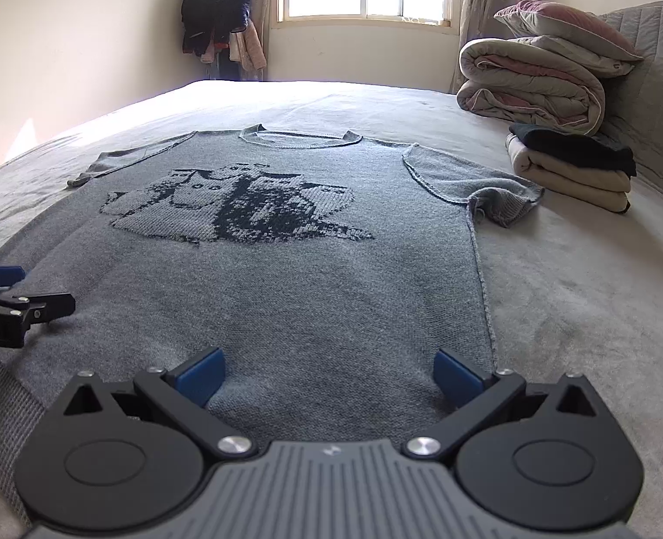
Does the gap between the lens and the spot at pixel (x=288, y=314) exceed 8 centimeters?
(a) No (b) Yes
(b)
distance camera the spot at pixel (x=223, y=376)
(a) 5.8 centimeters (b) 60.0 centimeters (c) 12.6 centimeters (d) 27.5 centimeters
(c)
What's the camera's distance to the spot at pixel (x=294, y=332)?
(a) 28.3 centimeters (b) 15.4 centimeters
(b)
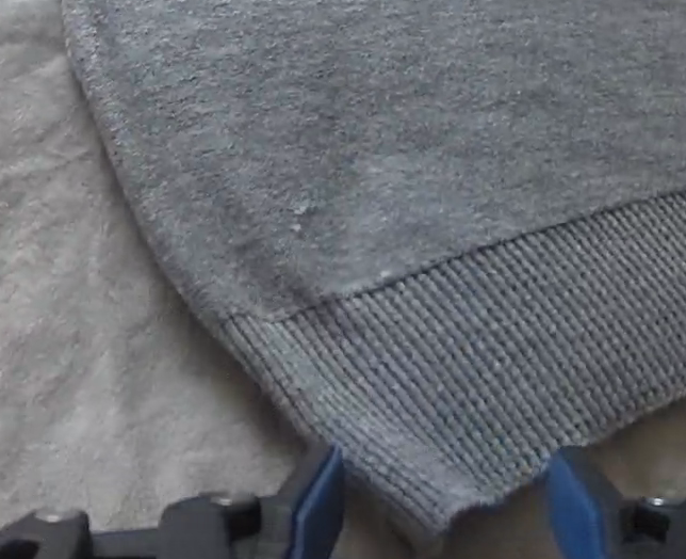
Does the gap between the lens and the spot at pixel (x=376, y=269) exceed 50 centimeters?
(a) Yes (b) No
(b)
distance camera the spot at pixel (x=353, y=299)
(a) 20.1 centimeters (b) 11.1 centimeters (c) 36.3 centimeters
(a)
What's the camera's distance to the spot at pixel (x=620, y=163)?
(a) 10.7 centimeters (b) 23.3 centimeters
(b)
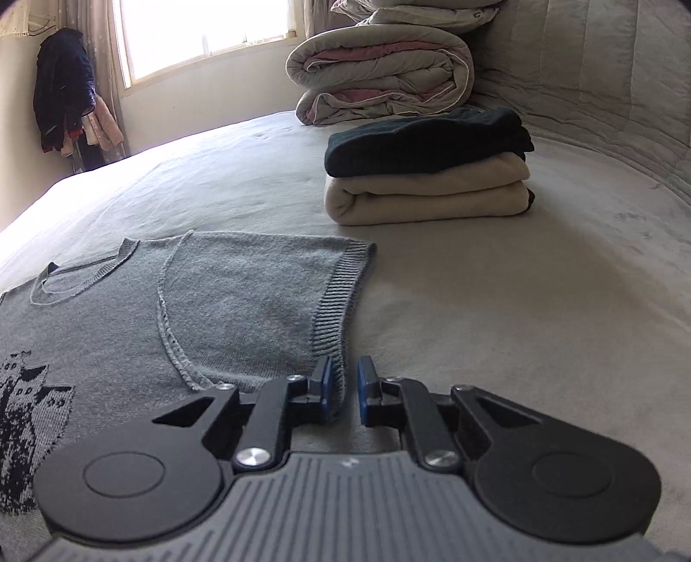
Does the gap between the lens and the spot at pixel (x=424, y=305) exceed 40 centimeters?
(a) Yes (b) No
(b)
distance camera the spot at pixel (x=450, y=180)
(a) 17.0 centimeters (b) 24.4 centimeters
(b)
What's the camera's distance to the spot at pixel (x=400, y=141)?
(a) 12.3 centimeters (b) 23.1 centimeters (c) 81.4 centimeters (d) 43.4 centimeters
(b)
